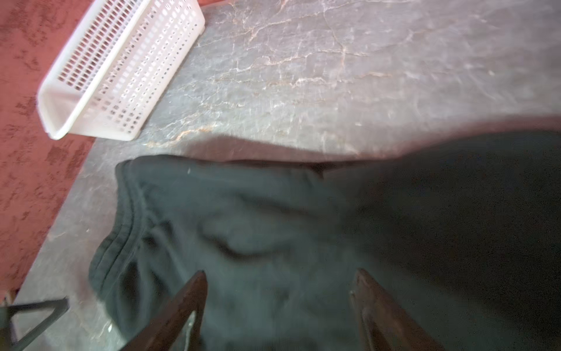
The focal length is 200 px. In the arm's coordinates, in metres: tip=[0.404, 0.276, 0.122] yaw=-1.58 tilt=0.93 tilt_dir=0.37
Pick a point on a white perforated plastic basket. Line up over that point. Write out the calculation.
White perforated plastic basket: at (127, 46)
Spot straight below the gripper: (322, 269)
Gap right in the image ≈ -0.250 m
Gap up in the image ≈ 0.286 m
Image right, in the arm's axes = (cos(yaw), sin(yaw)) = (cos(-1.58), sin(-1.58)) = (-0.009, -1.000)
Image up, in the arm's axes = (-sin(yaw), cos(yaw)) = (1.000, -0.009)
Move = gap right × image right + gap up × image up = -0.250 × (-0.009, -1.000) + 0.286 × (1.000, -0.009) = (0.288, 0.247) m
Target = tip + move = (0.404, 0.276) + (0.288, 0.247) = (0.692, 0.523) m
Distance to move = √(0.288² + 0.247²) = 0.379 m
Lined up to begin with (within 0.02 m)? 0.379 ≥ 0.02, so no
